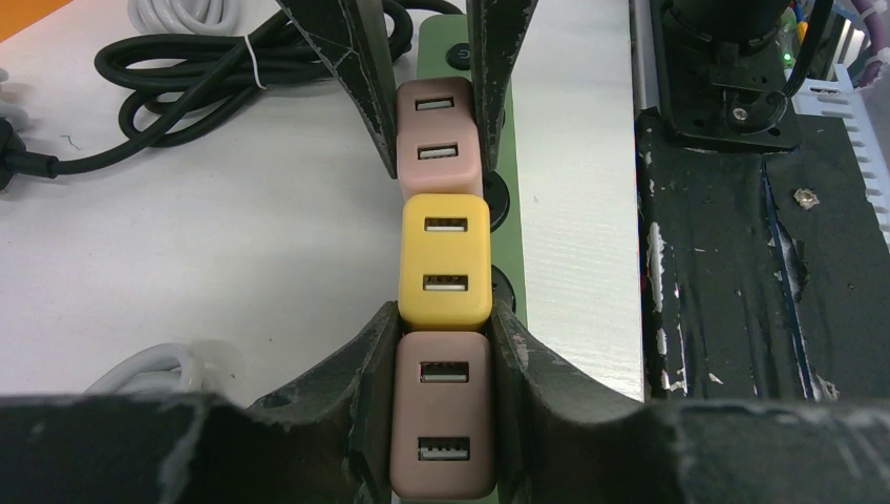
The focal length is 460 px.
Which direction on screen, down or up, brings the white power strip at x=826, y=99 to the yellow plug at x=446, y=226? down
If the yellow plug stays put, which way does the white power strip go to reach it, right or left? left
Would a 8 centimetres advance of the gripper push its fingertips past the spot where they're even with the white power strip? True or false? false
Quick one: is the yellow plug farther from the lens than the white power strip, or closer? closer
